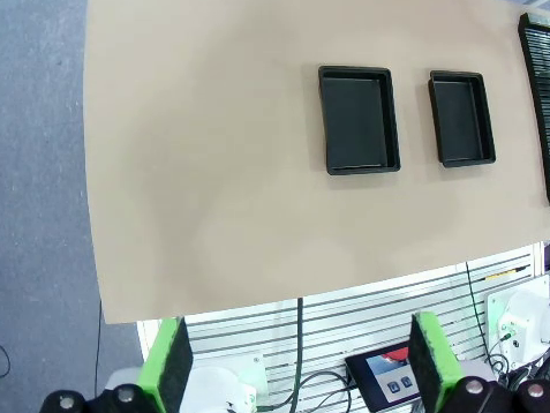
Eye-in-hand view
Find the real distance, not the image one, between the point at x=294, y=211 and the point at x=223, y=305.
Approx. 7.7 in.

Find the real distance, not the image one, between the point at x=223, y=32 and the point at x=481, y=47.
Approx. 22.3 in.

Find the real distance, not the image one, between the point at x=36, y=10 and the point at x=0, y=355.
Approx. 54.4 in.

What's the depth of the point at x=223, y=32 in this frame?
Approx. 26.3 in.

